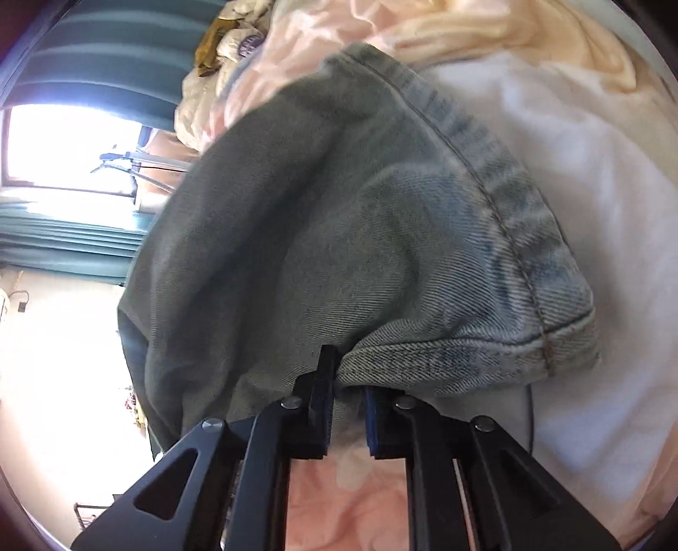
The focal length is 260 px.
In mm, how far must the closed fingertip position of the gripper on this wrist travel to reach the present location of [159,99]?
1498

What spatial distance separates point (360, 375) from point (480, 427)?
4.5 centimetres

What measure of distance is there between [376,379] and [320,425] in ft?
0.090

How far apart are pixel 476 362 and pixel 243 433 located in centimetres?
8.1

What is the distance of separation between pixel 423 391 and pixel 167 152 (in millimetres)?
1564

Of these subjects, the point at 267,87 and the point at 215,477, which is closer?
the point at 215,477

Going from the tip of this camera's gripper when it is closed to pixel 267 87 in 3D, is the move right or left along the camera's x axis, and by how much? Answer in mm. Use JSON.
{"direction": "left", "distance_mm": 86}

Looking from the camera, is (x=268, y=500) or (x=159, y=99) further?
(x=159, y=99)

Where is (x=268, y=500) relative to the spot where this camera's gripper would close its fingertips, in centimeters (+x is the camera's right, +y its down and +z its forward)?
(-1.7, 0.9, -9.0)

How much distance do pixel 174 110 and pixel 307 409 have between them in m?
1.509

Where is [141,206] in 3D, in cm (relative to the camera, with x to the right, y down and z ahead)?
(-136.3, -53.0, 128.2)

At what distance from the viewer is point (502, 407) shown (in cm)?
8.2

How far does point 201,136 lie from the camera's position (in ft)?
2.476

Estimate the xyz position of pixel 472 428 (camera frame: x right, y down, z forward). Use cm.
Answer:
(3.7, 4.2, 6.2)

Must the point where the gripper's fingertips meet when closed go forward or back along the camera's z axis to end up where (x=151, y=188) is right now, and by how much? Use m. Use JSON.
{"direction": "forward", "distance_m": 1.001}

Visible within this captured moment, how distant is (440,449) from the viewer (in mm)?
54

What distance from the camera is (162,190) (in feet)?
3.843

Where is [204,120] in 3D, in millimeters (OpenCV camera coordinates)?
(-528, -618, 720)

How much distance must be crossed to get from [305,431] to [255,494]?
0.090 ft

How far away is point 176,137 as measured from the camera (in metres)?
1.032

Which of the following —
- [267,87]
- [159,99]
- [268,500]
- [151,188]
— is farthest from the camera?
[151,188]

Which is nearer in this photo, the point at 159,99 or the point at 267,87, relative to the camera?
the point at 267,87

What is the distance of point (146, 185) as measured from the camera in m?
1.094

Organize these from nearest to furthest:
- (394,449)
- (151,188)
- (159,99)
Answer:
(394,449) < (159,99) < (151,188)

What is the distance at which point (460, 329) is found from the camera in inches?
3.43

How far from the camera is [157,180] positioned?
105.8 centimetres

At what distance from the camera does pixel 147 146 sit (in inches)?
37.47
